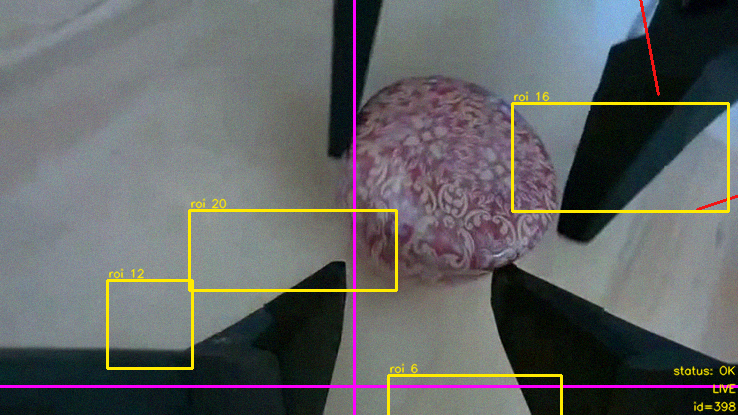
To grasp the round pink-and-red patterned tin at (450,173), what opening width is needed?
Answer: 0.062 m
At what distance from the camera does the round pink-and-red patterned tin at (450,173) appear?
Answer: 0.101 m
